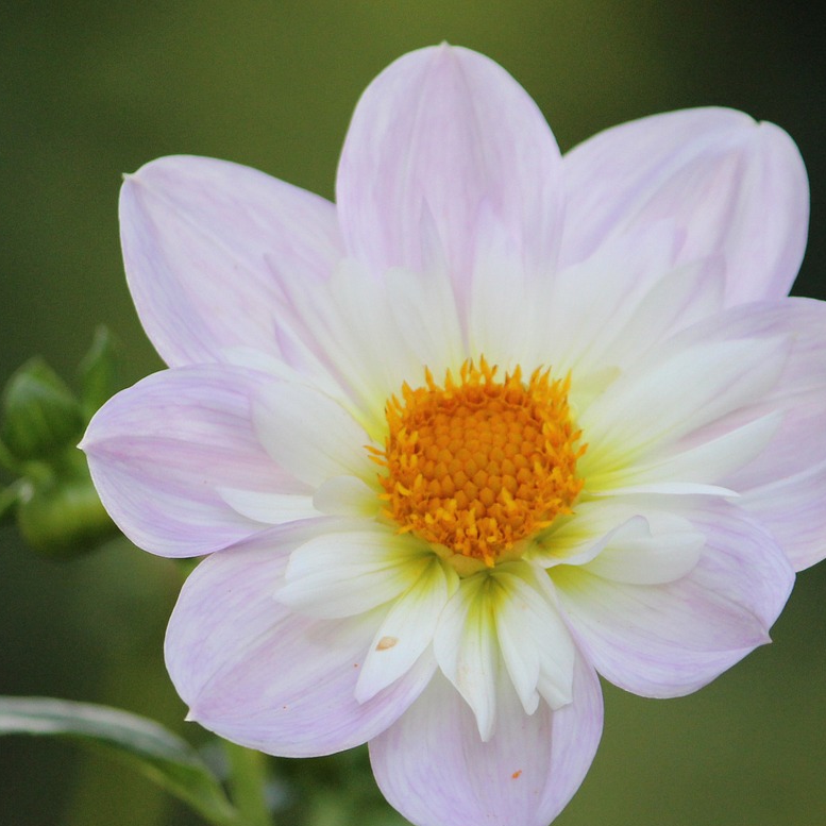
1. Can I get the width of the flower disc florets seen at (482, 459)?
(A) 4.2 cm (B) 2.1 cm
B
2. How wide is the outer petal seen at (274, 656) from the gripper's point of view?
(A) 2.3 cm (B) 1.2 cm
A
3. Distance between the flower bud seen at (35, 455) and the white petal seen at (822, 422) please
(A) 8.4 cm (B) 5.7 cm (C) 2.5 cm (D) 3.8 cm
A
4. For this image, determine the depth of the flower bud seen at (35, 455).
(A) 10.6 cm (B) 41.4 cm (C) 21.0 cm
C
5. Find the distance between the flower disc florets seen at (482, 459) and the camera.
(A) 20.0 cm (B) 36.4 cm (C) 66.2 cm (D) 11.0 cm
A
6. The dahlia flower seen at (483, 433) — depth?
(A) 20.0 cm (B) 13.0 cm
A
